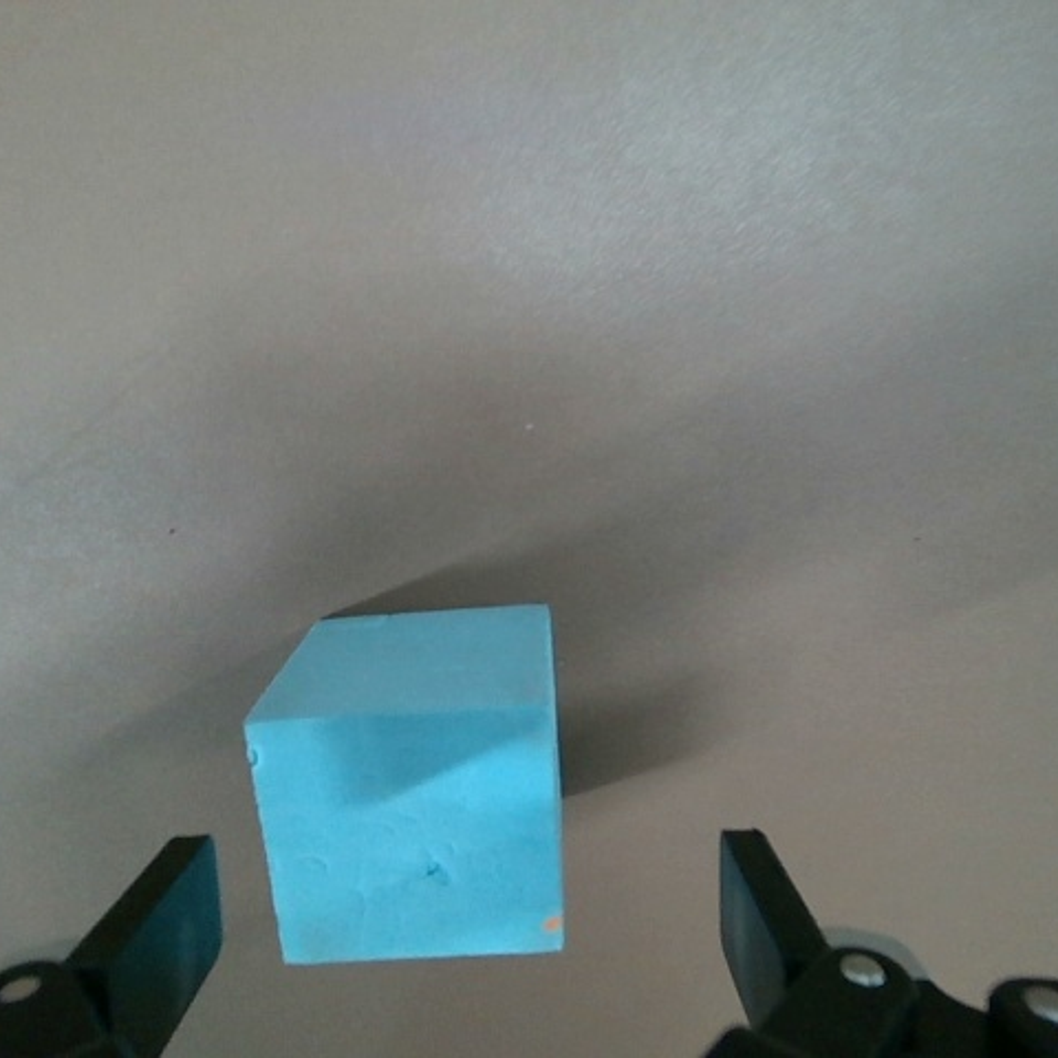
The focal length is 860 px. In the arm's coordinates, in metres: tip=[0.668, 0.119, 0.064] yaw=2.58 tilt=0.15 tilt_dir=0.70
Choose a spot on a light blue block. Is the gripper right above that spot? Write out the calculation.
Light blue block: pixel (404, 783)
Where the gripper would land: (475, 819)
Error right in the image ~ -0.013 m
Error up in the image ~ 0.008 m
Image right, in the arm's axes = (cos(yaw), sin(yaw)) = (cos(2.58), sin(2.58)) = (-0.846, 0.533)
Image up, in the arm's axes = (-sin(yaw), cos(yaw)) = (-0.533, -0.846)
Move = error right * image right + error up * image up = -0.013 * (-0.846, 0.533) + 0.008 * (-0.533, -0.846) = (0.007, -0.014) m
New position = tip + move = (0.668, 0.119) + (0.007, -0.014) = (0.675, 0.105) m
Length of the move = sqrt(0.007**2 + (-0.014)**2) = 0.016 m
Lined up (within 0.02 m)? 0.016 < 0.02, so yes
